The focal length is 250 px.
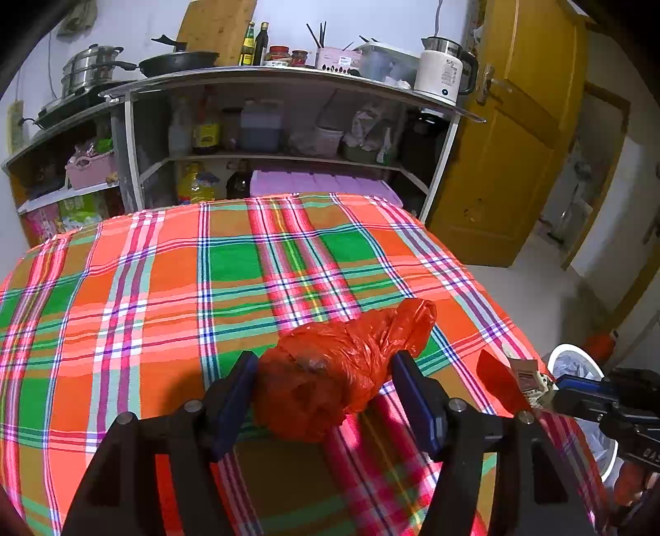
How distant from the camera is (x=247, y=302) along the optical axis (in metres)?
0.176

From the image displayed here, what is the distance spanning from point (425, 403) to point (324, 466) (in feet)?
0.226

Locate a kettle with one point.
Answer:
(443,68)

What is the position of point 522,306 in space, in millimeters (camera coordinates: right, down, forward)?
(1076, 101, 1090)

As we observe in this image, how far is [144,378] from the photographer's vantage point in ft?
0.379

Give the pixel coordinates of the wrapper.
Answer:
[524, 379]

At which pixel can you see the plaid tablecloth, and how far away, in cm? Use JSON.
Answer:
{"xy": [165, 288], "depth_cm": 16.6}

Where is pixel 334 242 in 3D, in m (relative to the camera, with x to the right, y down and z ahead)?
(0.007, -0.045, 0.245)

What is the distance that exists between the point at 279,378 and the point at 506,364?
18.5cm

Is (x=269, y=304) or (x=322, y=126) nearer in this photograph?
(x=269, y=304)

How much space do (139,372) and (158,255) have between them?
4.43 inches

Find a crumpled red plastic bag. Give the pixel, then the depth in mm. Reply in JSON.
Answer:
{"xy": [342, 367], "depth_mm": 100}

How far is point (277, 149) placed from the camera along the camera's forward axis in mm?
877

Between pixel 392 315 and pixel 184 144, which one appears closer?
pixel 392 315

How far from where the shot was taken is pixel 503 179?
89.1 centimetres

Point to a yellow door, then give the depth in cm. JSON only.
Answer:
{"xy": [515, 144], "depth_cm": 75.8}

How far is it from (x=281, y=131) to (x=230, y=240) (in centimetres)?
87.3

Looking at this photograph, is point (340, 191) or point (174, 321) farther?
point (340, 191)

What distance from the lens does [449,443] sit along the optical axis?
0.202ft

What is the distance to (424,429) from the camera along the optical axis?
0.233 feet

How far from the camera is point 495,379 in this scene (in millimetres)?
154

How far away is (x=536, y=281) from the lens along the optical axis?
1.314m
